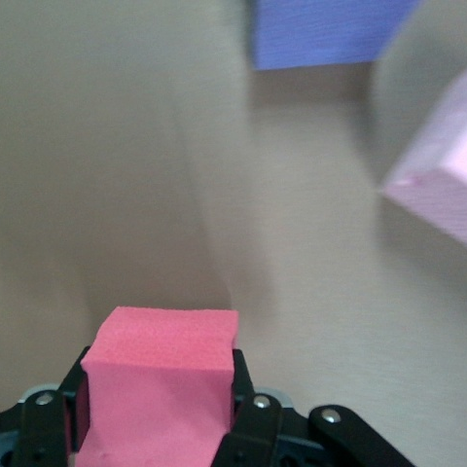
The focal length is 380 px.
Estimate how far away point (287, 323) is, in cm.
18.6
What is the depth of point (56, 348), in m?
0.21
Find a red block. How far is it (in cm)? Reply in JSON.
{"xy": [157, 384], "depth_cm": 12.7}
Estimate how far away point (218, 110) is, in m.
0.19
